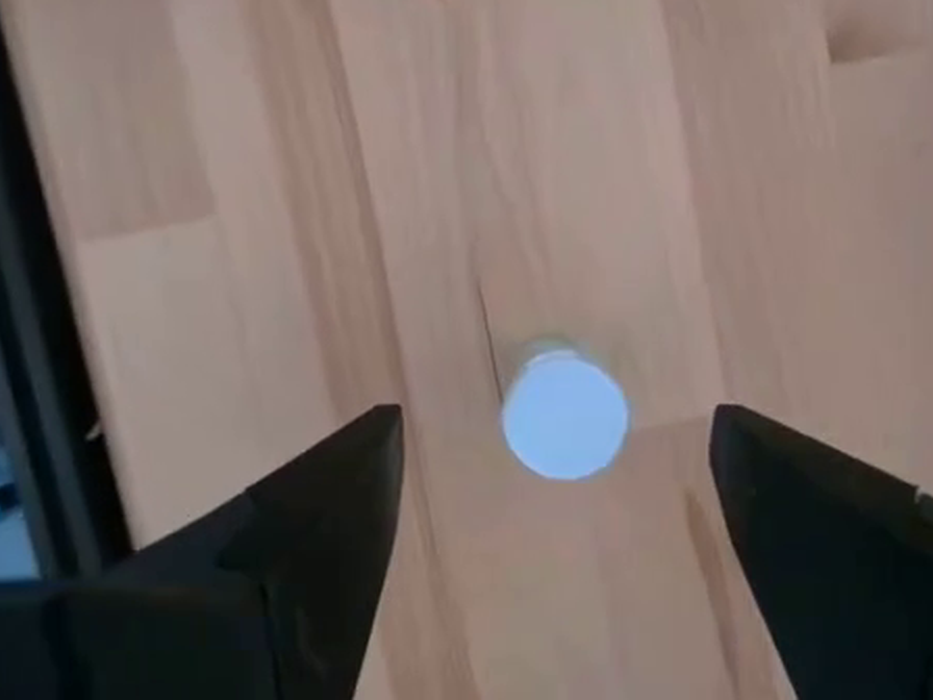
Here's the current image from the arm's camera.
Operator: tcp to the white-capped bottle near (565, 413) along the approach axis, how far
Options: 19 millimeters | 58 millimeters | 101 millimeters | 33 millimeters
Robot: 33 millimeters
